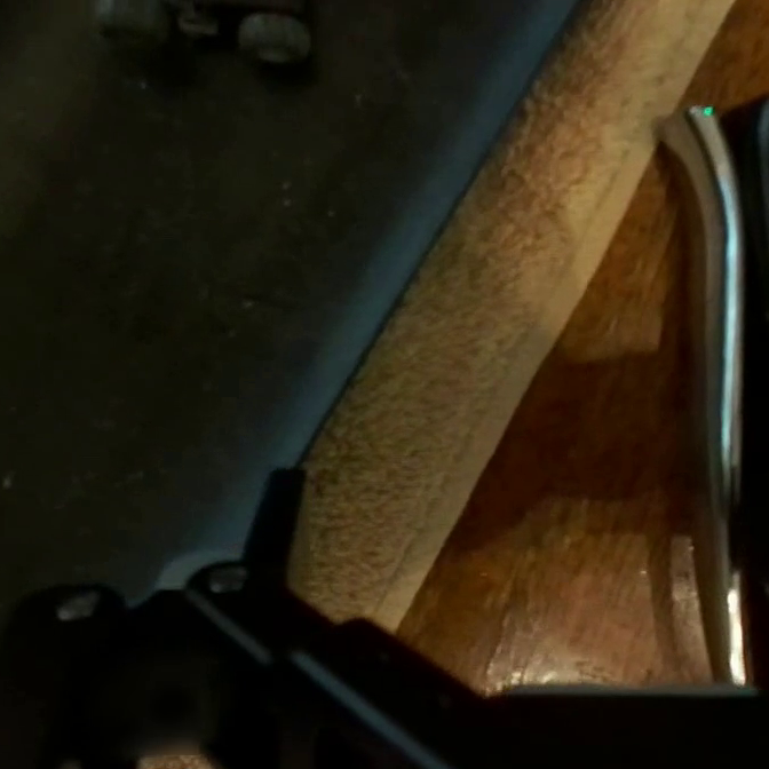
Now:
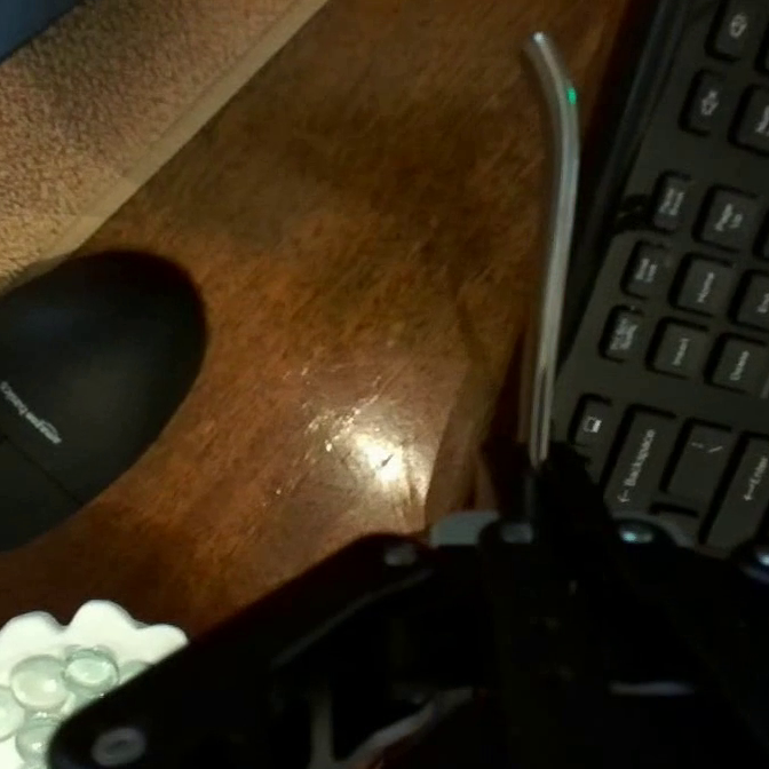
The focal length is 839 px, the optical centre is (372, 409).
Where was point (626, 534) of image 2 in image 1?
on the gripper
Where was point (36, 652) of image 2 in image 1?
out of view
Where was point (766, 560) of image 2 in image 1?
on the gripper
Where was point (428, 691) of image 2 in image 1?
on the gripper
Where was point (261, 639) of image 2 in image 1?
on the gripper
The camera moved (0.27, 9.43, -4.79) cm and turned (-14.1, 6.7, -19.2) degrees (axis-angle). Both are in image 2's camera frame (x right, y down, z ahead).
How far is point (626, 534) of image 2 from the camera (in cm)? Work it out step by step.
In image 1: it moves with the camera, so can't triangulate
Depth ≈ 12.9 cm
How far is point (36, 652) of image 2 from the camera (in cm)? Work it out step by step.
In image 1: out of view, so can't triangulate
Depth ≈ 25.5 cm
